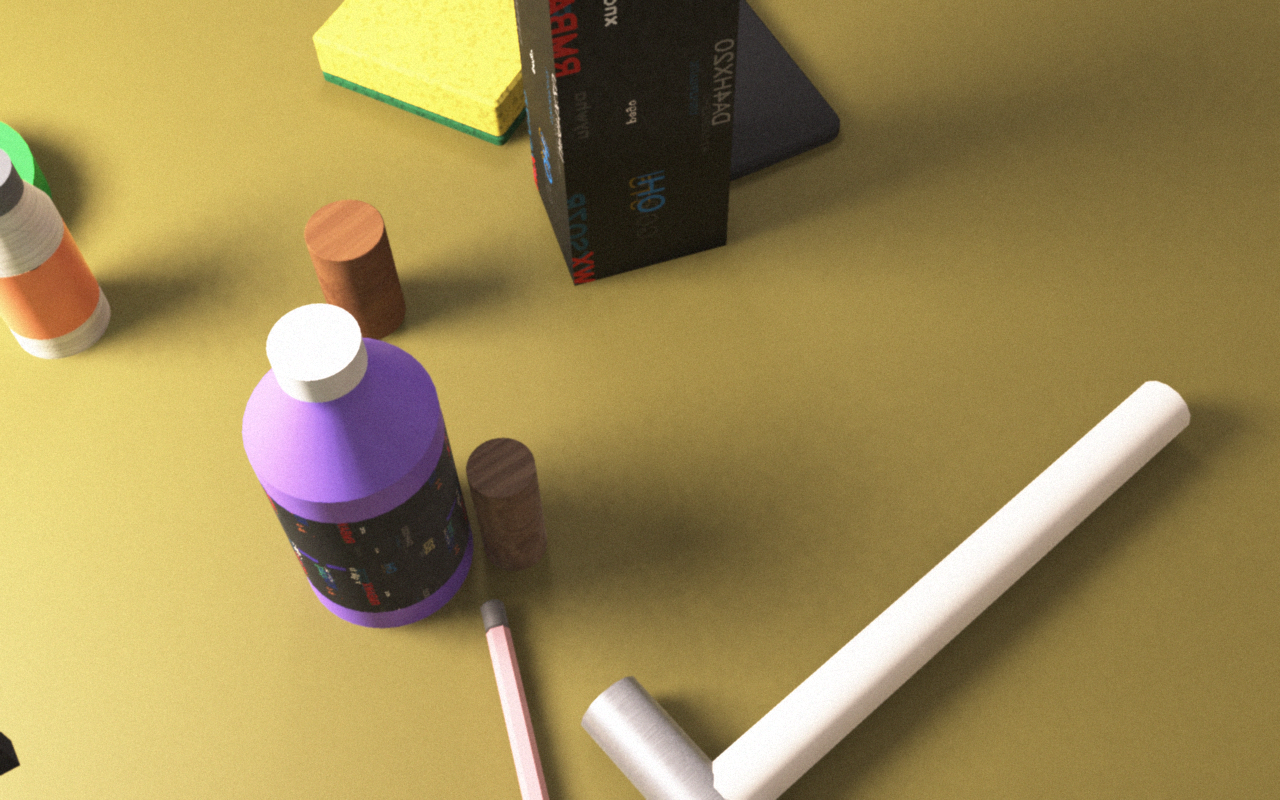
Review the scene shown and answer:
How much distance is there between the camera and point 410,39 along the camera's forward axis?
27.40 inches

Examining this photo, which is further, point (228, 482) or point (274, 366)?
point (228, 482)

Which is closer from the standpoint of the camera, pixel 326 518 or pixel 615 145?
pixel 326 518

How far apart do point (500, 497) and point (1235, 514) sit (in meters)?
0.30

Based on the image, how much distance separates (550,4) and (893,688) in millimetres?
281

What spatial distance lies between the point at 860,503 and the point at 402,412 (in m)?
0.21

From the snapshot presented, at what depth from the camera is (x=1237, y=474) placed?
588 mm

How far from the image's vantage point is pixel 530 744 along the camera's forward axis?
0.52m

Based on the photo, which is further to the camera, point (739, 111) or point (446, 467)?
point (739, 111)

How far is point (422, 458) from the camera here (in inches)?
18.89

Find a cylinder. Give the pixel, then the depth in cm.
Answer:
[356,265], 58.8 cm

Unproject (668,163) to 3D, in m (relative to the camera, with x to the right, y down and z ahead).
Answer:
(0.012, -0.101, 0.599)

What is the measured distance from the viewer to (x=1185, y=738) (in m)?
0.53

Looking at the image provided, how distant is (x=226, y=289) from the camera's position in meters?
0.65

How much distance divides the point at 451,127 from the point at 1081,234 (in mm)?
310

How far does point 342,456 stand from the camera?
0.47 metres

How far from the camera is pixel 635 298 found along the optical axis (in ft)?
2.11

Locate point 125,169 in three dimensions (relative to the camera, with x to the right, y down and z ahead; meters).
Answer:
(-0.253, -0.114, 0.692)
